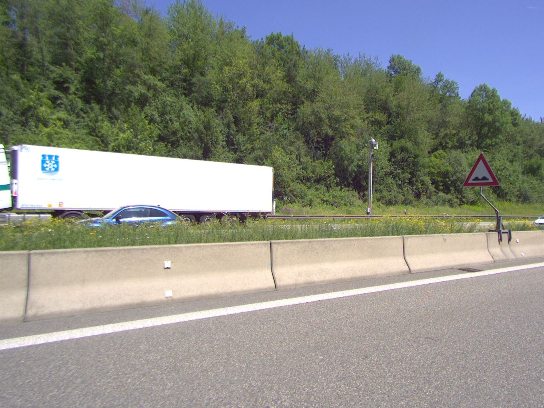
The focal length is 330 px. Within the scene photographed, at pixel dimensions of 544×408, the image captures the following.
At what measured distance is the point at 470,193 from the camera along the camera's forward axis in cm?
5215

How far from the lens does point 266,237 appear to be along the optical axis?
6722 mm

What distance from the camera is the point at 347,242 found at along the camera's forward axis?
694 centimetres

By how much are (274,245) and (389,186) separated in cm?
4448

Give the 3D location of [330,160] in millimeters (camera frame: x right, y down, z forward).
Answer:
(7953, -5596, 44776)

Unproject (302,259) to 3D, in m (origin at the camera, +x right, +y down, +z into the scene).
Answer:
(0.60, 1.03, 6.38)

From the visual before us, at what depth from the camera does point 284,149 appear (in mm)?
42713

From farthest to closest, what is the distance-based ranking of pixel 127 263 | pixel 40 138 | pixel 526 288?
pixel 40 138 > pixel 526 288 > pixel 127 263

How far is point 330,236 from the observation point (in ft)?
22.6

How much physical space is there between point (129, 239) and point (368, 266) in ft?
15.4

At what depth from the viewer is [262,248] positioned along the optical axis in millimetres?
6011

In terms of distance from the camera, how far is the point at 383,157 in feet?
153

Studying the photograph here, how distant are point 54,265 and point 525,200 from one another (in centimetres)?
7938

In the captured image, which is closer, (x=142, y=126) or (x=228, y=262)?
(x=228, y=262)

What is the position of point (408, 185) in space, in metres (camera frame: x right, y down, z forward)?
(19.37, -2.59, 46.76)

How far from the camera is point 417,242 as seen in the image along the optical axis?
7.99 meters

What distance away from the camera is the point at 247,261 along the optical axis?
19.1ft

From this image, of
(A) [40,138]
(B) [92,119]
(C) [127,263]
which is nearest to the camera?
(C) [127,263]

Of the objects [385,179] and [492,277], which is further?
[385,179]

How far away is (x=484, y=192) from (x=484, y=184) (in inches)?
2123

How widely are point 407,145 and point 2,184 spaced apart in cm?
4614

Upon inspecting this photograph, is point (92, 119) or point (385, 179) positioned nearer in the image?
point (92, 119)

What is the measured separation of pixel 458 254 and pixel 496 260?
1.63 m
